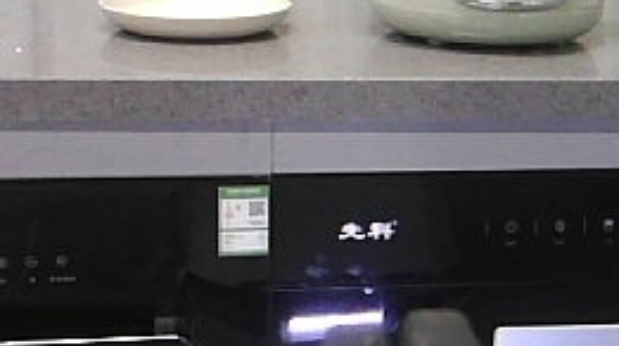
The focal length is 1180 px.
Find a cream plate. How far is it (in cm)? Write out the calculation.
Position in the image: (162, 13)
Endpoints: (105, 11), (285, 11)
Apparent size = 285 - 105 = 180 px
Physical size ~ 17.5 cm
Distance from the camera = focal length * physical size / apparent size = 1180 * 17.5 / 180 = 114.7 cm
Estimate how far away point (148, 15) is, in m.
1.132
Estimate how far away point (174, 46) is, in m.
1.119
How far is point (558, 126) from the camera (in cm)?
106.7
